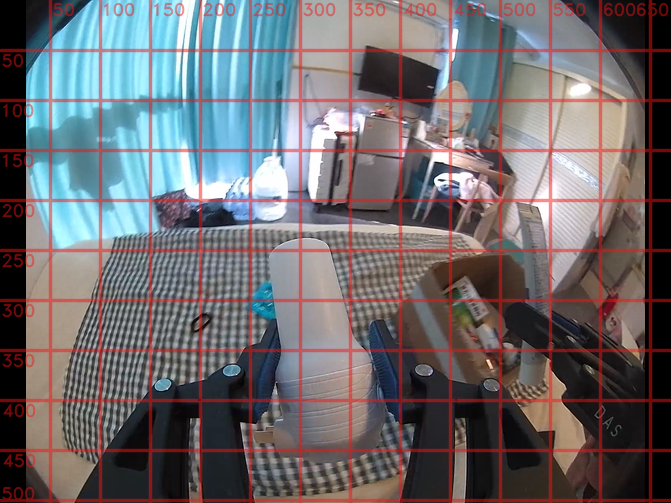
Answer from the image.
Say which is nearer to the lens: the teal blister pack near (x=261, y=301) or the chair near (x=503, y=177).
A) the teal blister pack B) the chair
A
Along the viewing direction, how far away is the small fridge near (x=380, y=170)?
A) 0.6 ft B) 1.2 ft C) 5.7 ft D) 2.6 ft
C
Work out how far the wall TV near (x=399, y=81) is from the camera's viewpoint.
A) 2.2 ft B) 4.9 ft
B
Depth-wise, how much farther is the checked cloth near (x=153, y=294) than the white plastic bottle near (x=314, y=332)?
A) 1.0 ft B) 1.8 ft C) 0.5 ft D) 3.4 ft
A
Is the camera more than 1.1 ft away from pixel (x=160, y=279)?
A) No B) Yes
B
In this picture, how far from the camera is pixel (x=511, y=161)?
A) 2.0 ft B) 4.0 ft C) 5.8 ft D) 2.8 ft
C
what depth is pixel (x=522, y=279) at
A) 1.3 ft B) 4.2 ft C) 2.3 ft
A
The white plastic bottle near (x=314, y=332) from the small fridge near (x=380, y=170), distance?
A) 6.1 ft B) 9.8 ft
A
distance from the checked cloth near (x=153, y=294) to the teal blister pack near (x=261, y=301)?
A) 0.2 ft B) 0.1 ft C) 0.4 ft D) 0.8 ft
D
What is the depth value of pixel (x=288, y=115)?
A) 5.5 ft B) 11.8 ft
A
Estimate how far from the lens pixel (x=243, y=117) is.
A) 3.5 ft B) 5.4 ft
B
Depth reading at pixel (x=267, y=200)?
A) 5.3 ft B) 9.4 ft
A
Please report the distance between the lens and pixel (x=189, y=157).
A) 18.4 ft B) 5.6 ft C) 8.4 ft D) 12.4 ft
B
